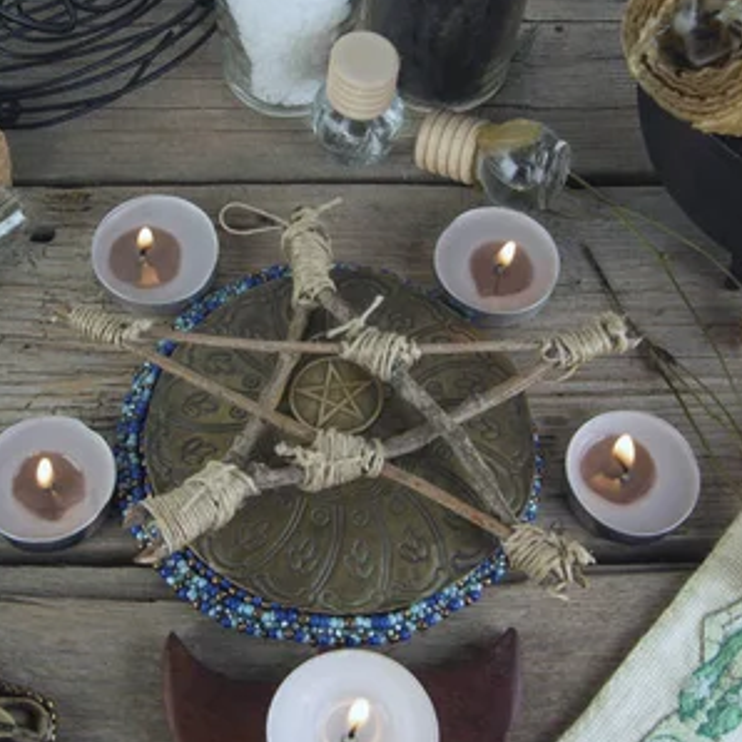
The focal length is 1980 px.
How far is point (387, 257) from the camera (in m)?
0.618
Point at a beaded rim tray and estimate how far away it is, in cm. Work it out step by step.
Pixel: (319, 516)
Edge pixels: (120, 422), (504, 556)
Apparent size = √((504 - 120)² + (556 - 422)²) = 407 px
Actual size ≈ 11.3 cm
Depth = focal length · actual size / apparent size = 1980 · 11.3 / 407 = 55.0 cm
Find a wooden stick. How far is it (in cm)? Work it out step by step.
Pixel: (307, 436)
Edge pixels: (133, 347), (506, 531)
Apparent size = √((506 - 133)² + (531 - 347)²) = 416 px
Actual size ≈ 11.4 cm
Depth = focal length · actual size / apparent size = 1980 · 11.4 / 416 = 54.3 cm
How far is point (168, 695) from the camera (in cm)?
53.0
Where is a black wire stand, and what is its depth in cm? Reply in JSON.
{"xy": [63, 31], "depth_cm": 64.9}
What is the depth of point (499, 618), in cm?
55.6
